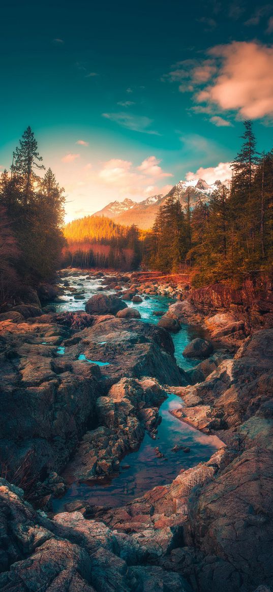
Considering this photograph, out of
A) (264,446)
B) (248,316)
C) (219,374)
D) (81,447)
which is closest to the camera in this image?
(264,446)

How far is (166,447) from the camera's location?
7.29 meters

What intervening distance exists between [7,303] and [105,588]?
24095mm

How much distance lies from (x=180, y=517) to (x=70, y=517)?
1633mm

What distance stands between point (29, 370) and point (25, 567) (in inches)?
224

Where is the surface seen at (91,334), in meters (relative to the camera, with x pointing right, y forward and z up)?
(-2.34, 14.98, -2.00)

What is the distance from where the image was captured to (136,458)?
679 centimetres

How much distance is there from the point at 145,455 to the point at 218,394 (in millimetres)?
3928

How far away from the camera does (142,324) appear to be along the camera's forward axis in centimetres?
1557

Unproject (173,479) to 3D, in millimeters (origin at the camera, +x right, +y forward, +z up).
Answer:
(776, 6055, -3840)

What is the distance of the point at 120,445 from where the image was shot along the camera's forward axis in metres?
6.88

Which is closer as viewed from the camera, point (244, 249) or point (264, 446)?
point (264, 446)

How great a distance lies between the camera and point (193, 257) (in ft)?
167

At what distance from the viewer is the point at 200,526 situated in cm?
377

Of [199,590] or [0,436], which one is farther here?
[0,436]

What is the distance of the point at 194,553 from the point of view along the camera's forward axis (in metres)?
3.63

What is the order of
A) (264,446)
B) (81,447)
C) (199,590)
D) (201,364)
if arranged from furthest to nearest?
(201,364), (81,447), (264,446), (199,590)

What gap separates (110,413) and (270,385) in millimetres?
4827

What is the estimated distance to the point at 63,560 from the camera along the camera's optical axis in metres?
2.65

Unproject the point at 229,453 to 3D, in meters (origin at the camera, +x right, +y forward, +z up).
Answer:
(1.78, 5.53, -3.01)

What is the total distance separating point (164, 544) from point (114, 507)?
5.64ft

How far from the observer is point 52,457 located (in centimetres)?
607

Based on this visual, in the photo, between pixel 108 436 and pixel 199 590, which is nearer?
pixel 199 590
